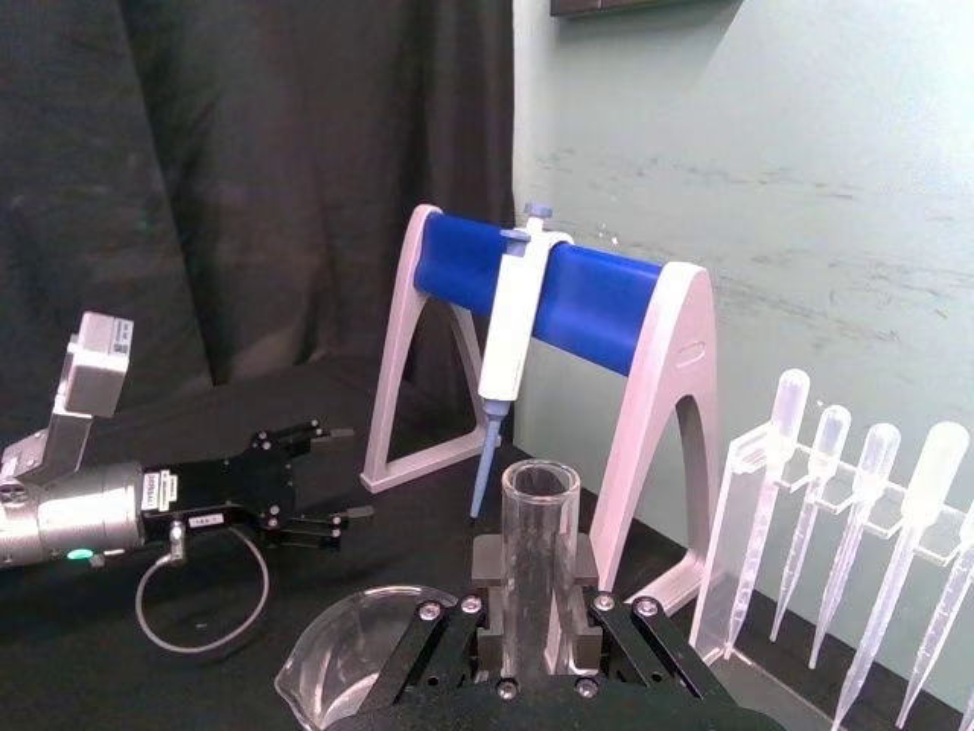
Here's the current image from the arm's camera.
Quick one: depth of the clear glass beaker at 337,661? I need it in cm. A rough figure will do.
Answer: 31
